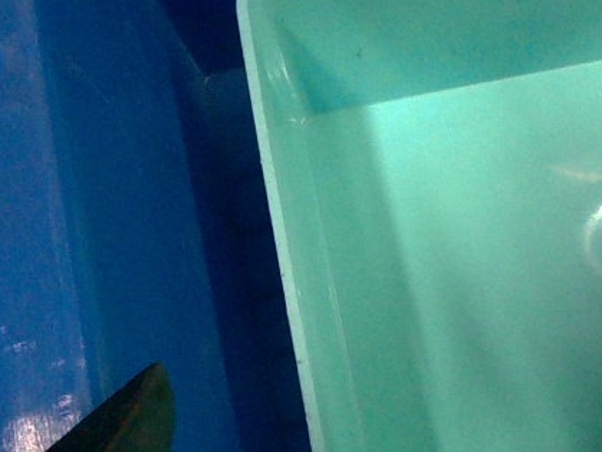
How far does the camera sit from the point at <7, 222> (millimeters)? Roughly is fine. 139 mm
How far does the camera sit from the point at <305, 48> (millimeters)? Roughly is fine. 237 mm
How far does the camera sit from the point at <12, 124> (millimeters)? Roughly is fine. 146 mm
